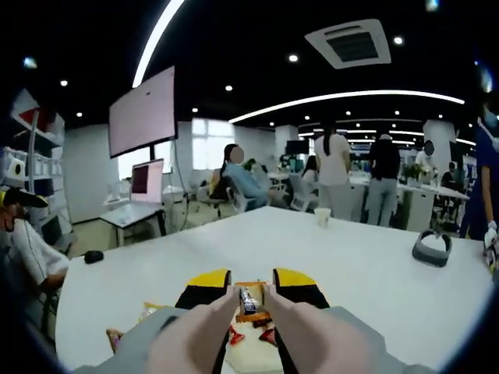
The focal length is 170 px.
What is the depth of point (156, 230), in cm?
216.2
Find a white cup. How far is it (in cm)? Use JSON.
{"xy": [323, 216], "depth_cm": 67.8}
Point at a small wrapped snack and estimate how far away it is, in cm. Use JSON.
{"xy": [248, 300], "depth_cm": 9.9}
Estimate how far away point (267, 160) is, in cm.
613.0
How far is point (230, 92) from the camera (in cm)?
362.7
